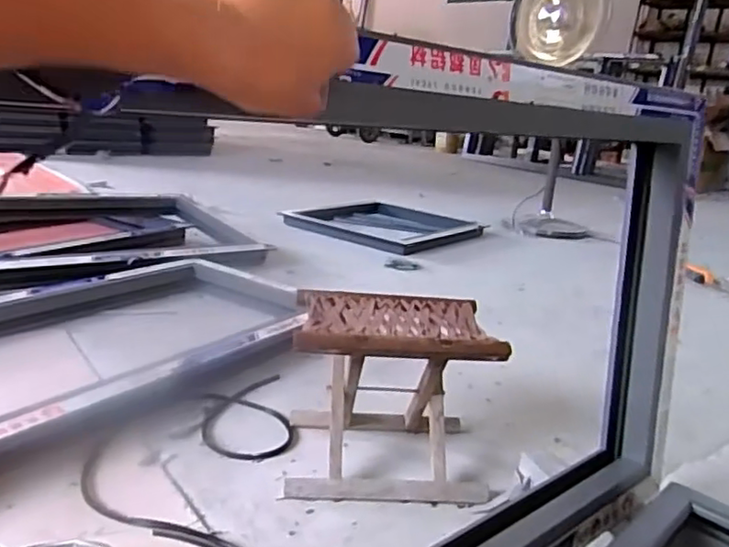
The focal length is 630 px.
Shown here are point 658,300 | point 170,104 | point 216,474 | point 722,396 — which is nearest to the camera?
point 170,104

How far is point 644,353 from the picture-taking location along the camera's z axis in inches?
35.98

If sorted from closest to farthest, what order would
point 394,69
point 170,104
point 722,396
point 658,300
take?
point 170,104, point 394,69, point 658,300, point 722,396

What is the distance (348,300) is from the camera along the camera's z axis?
109.9 centimetres

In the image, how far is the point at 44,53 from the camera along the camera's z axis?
0.821 ft

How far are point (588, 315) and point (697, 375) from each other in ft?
1.555

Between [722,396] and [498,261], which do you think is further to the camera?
[498,261]

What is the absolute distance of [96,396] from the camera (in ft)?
3.474

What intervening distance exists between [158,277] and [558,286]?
4.602 feet

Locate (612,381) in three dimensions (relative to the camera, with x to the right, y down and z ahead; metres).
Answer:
(0.378, 0.164, 0.962)

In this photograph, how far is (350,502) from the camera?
0.972 meters

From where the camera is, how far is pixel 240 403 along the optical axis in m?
1.238

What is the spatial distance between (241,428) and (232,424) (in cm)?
2.3

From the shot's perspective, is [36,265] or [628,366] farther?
[36,265]

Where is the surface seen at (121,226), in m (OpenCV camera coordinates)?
(-0.889, -0.173, 2.317)

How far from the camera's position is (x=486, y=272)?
2406 mm

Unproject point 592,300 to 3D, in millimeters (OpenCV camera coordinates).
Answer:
(797, 95, 2210)

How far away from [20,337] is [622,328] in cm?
126.1

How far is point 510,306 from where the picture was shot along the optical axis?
82.86 inches

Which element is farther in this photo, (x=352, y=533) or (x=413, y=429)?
(x=413, y=429)

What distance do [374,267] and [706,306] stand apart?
47.10 inches

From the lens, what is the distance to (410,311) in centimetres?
107.6

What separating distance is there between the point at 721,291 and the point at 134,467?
2260 millimetres
